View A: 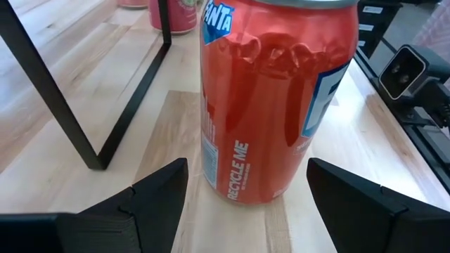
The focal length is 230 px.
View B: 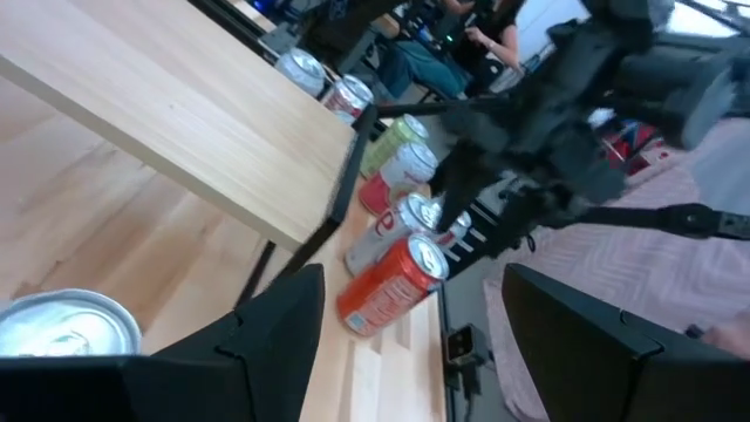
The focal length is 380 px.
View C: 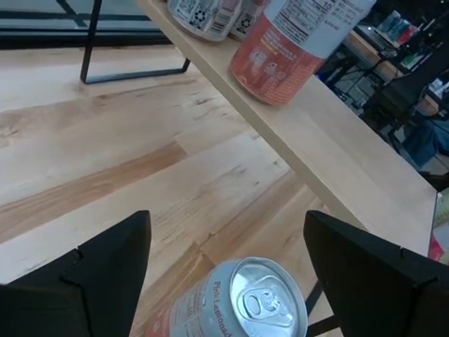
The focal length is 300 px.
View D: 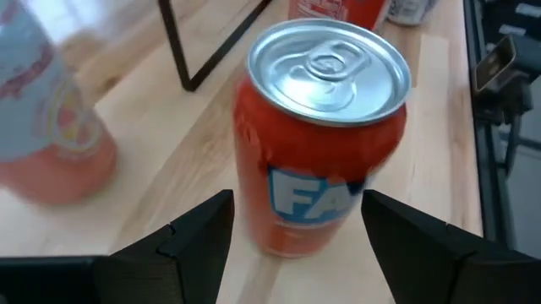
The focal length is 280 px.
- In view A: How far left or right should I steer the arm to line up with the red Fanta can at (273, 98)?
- 8 millimetres to the right
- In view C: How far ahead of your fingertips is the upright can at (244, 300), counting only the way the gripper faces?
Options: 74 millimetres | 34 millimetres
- 34 millimetres
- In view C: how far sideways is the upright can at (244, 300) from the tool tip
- 14 millimetres to the right
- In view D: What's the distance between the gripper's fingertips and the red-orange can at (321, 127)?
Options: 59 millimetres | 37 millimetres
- 37 millimetres
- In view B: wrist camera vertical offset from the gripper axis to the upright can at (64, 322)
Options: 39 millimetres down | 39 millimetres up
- 39 millimetres down
